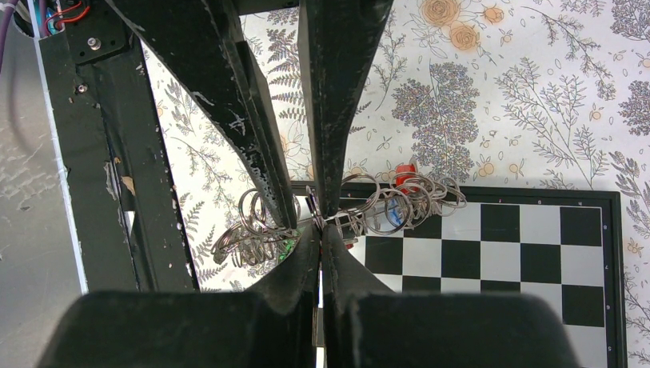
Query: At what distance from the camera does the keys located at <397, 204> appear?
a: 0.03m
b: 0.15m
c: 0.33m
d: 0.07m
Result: c
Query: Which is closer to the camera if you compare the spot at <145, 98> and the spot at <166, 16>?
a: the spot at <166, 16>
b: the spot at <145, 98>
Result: a
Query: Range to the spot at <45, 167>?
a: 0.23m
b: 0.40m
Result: b
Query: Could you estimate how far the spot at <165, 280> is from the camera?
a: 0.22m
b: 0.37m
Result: b
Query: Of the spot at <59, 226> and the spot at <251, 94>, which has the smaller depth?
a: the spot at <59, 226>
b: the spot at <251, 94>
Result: b
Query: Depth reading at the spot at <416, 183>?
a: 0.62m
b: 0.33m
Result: b
